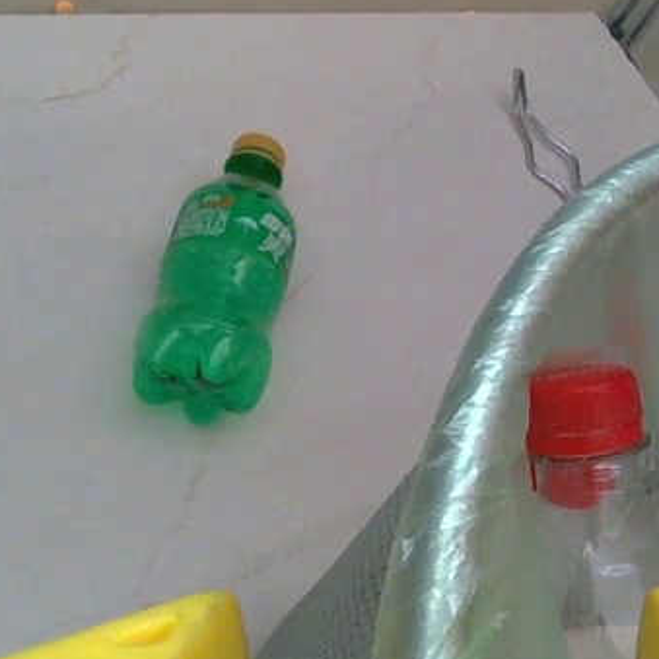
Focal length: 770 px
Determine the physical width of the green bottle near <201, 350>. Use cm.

~5.8 centimeters

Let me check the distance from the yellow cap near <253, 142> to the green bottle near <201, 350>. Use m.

~0.141 meters

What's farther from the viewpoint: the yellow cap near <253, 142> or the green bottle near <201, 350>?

The yellow cap

